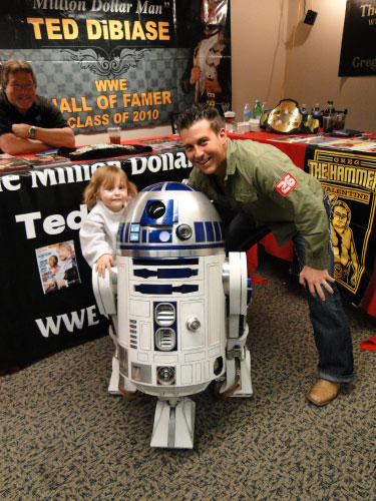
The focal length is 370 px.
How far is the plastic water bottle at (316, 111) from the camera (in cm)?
246.5
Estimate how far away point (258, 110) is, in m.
2.79
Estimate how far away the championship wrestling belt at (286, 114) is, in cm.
248.4
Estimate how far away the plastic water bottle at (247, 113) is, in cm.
278.7
